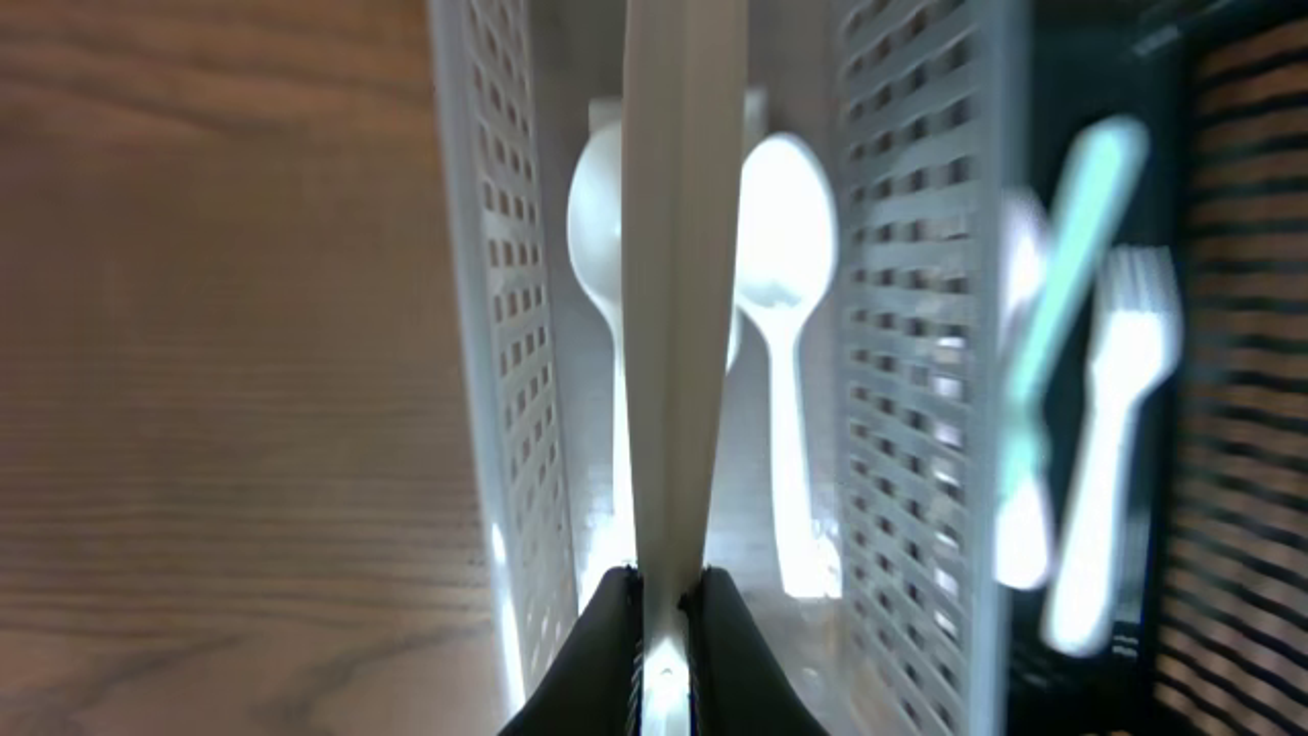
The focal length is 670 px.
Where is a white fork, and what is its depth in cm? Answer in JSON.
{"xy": [1137, 305], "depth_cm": 23.8}
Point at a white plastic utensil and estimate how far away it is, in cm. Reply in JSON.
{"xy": [787, 203], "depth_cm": 22.1}
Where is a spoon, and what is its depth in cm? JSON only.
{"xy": [597, 180], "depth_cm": 22.8}
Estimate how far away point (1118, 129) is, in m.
0.229
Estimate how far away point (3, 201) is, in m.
0.220
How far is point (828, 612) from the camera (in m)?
0.262
